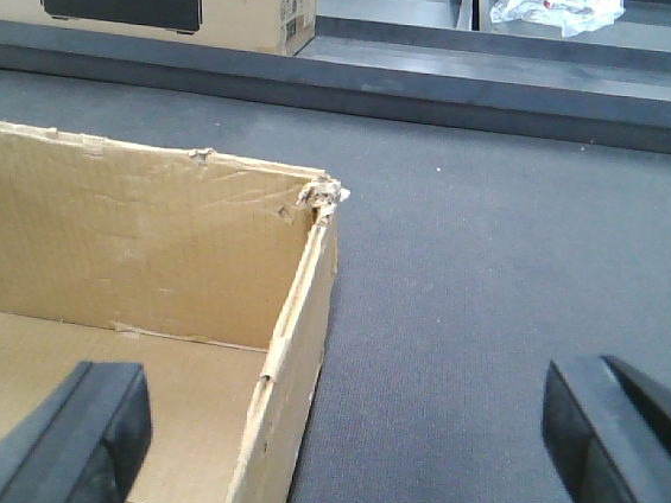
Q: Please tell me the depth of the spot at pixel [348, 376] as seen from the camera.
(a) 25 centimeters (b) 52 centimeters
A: b
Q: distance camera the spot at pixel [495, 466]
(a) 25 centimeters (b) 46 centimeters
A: b
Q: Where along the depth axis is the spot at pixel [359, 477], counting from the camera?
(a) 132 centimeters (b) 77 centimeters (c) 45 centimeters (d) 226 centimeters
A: c
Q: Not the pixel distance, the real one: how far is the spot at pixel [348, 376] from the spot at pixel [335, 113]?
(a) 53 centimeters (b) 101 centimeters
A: a
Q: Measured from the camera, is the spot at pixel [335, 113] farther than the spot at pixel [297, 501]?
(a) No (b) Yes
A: b
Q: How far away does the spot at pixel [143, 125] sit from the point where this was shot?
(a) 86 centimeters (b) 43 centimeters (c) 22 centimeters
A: a
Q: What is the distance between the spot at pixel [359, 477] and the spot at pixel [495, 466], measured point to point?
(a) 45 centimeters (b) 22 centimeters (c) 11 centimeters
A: c
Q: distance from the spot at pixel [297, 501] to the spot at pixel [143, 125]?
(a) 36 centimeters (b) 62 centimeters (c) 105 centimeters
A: b
